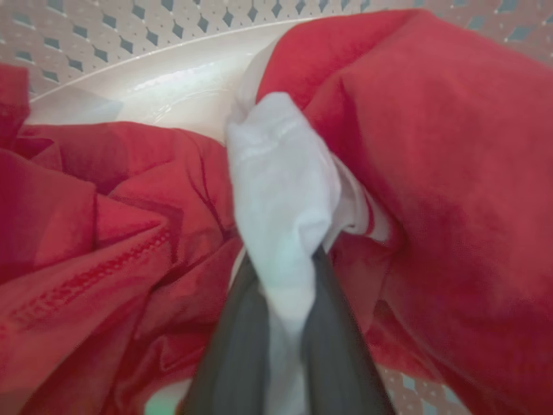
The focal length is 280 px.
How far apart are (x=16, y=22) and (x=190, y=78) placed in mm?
74

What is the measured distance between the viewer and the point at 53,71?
12.3cm

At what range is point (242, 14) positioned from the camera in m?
0.125

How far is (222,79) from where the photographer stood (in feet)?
0.521

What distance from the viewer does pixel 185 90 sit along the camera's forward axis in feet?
0.520

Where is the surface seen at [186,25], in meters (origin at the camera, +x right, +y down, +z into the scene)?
(-0.040, -0.081, 0.123)

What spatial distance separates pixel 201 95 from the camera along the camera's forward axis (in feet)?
0.534

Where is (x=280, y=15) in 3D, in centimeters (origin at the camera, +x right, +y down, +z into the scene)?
(0.2, -9.2, 13.2)

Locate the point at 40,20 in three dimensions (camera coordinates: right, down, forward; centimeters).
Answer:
(-8.4, -6.7, 9.8)

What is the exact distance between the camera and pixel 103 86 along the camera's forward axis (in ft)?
0.470

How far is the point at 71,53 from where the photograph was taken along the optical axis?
0.117 m

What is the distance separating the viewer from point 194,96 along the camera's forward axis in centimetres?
16.2

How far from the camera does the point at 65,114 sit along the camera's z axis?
0.150 meters

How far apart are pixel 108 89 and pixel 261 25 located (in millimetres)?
85

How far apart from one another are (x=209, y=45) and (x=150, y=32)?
0.028m
